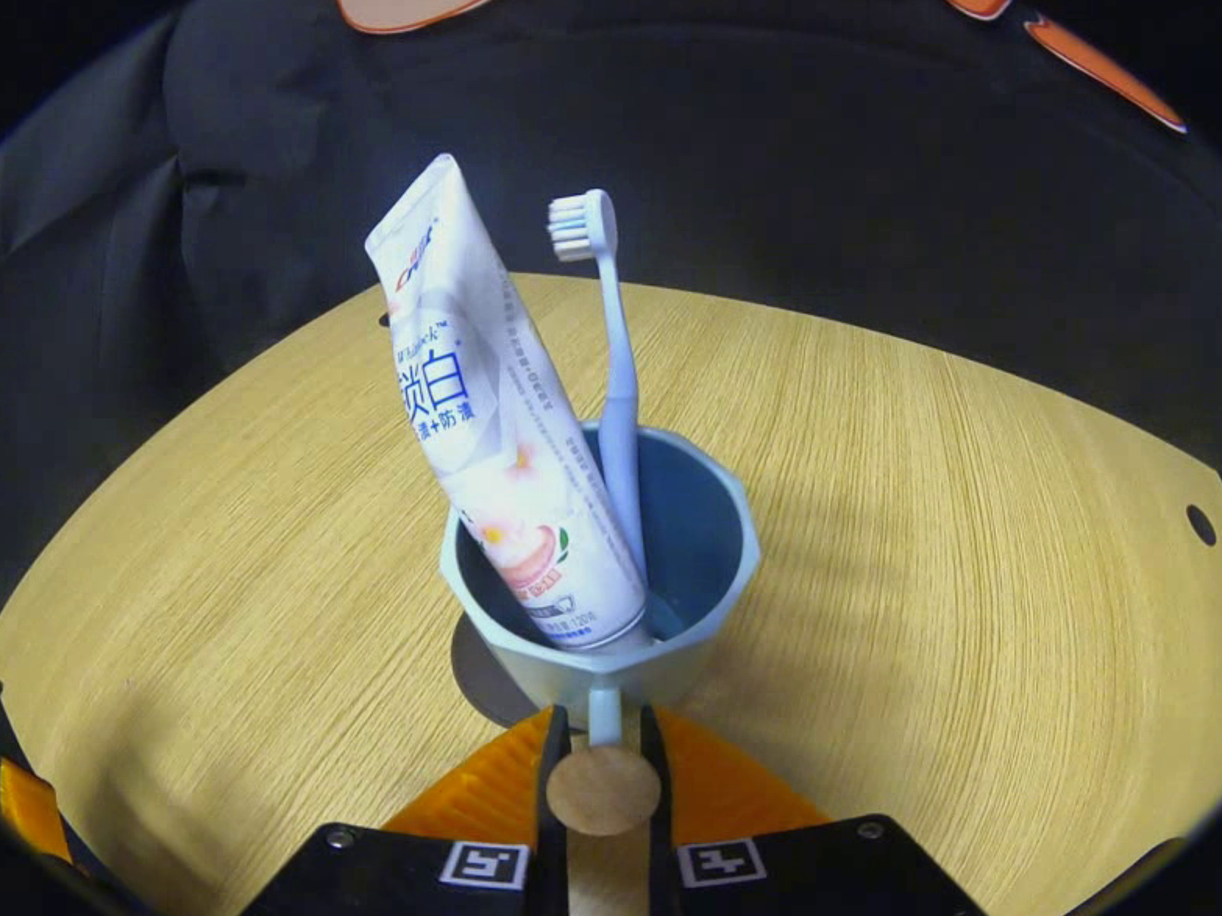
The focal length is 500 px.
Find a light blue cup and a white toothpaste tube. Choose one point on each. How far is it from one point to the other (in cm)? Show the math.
Light blue cup: pixel (698, 532), depth ≈ 15.3 cm
White toothpaste tube: pixel (490, 420), depth ≈ 10.5 cm
Gap in the image plane ≈ 6.3 cm
Depth gap = 15.3 - 10.5 = 4.8 cm
Distance = √(gap in the image plane² + depth gap²) = √(6.3² + 4.8²) = 7.9 cm
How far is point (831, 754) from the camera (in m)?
0.16
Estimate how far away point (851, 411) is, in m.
0.30
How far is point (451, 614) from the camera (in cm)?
21.8
